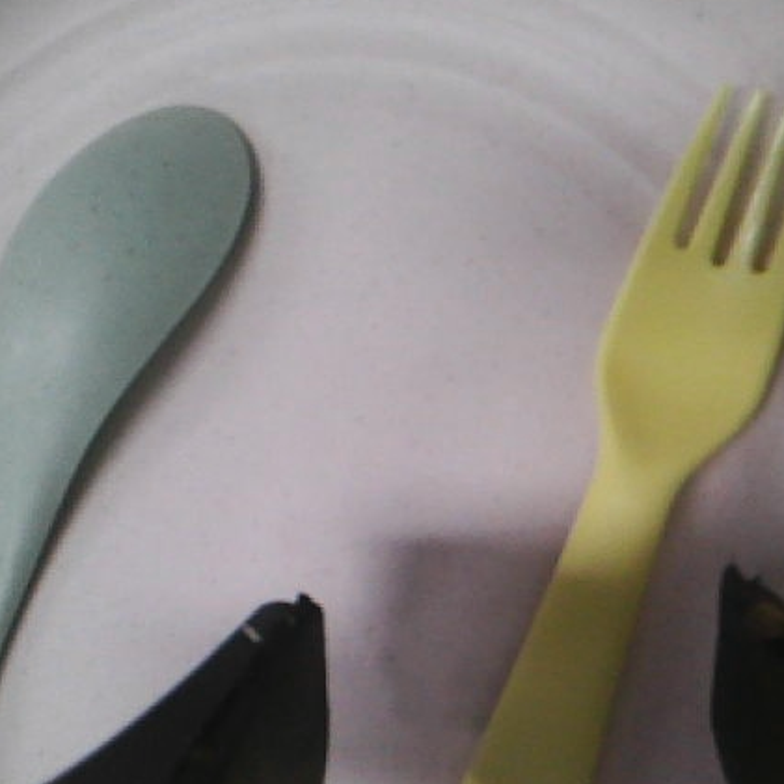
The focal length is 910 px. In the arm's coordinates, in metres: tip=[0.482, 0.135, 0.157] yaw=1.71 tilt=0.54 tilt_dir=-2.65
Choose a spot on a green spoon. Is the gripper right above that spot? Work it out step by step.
Green spoon: at (77, 343)
Spot straight below the gripper: (547, 647)
Gap right in the picture ≈ -0.073 m
Gap up in the picture ≈ 0.049 m
Picture right, in the arm's axes = (cos(yaw), sin(yaw)) = (cos(1.71), sin(1.71)) = (-0.139, 0.990)
Picture up, in the arm's axes = (-sin(yaw), cos(yaw)) = (-0.990, -0.139)
Move = gap right × picture right + gap up × picture up = -0.073 × (-0.139, 0.990) + 0.049 × (-0.990, -0.139) = (-0.038, -0.079) m
Target = tip + move = (0.482, 0.135) + (-0.038, -0.079) = (0.444, 0.056) m
Distance to move = √((-0.038)² + (-0.079)²) = 0.088 m
Lined up (within 0.02 m)? 0.088 ≥ 0.02, so no
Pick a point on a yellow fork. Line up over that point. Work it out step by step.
Yellow fork: at (652, 455)
Spot straight below the gripper: (547, 647)
Gap right in the picture ≈ 0.017 m
Gap up in the picture ≈ 0.028 m
Picture right, in the arm's axes = (cos(yaw), sin(yaw)) = (cos(1.71), sin(1.71)) = (-0.139, 0.990)
Picture up, in the arm's axes = (-sin(yaw), cos(yaw)) = (-0.990, -0.139)
Move = gap right × picture right + gap up × picture up = 0.017 × (-0.139, 0.990) + 0.028 × (-0.990, -0.139) = (-0.030, 0.013) m
Target = tip + move = (0.482, 0.135) + (-0.030, 0.013) = (0.452, 0.148) m
Distance to move = √((-0.030)² + 0.013²) = 0.033 m
Lined up before moving (within 0.02 m)? 0.033 ≥ 0.02, so no
